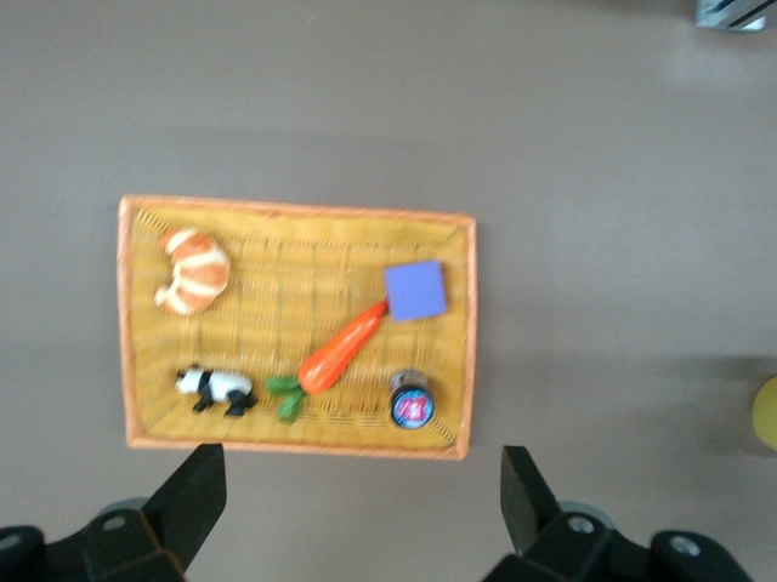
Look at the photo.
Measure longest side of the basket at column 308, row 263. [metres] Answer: Roughly 0.398 m at its longest.
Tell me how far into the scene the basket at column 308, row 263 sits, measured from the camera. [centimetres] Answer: About 58.1 cm from the camera.
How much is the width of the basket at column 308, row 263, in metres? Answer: Something like 0.275 m.
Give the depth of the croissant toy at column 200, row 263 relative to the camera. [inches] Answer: It's about 20.8 in away.
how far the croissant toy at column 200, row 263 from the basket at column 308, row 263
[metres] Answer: Around 0.124 m, point to point.
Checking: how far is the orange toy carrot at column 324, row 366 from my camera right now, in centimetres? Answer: It's 55.2 cm away.
